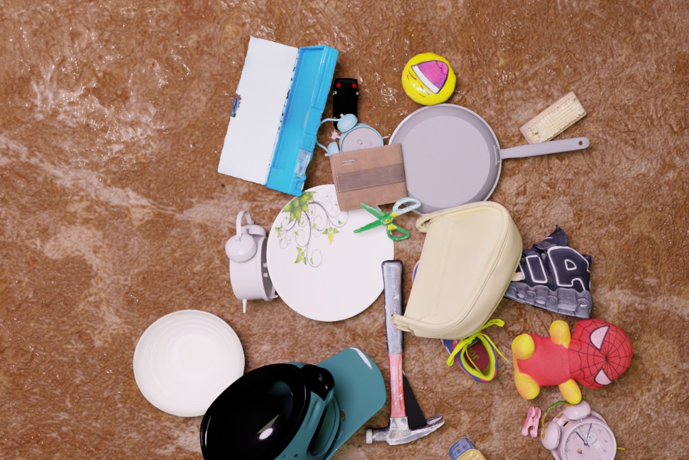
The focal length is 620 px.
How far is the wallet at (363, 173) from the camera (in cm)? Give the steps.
Edge pixels: (334, 183), (404, 173)
Actual span ≈ 11.9 cm
Apparent span = √((404 - 334)² + (183 - 173)²) = 71 px
Depth = focal length × actual span / apparent span = 620 × 11.9 / 71 = 103.9 cm
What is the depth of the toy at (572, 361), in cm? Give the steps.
Edge pixels: (513, 360), (631, 360)
Actual span ≈ 21.0 cm
Apparent span = 631 - 513 = 118 px
Depth = focal length × actual span / apparent span = 620 × 21.0 / 118 = 110.3 cm
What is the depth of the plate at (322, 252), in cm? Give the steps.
Edge pixels: (330, 184), (330, 321)
Actual span ≈ 23.4 cm
Apparent span = 321 - 184 = 137 px
Depth = focal length × actual span / apparent span = 620 × 23.4 / 137 = 105.9 cm
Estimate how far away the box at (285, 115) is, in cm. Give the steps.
Edge pixels: (319, 45), (281, 192)
Actual span ≈ 25.5 cm
Apparent span = √((319 - 281)² + (192 - 45)²) = 152 px
Depth = focal length × actual span / apparent span = 620 × 25.5 / 152 = 104.0 cm
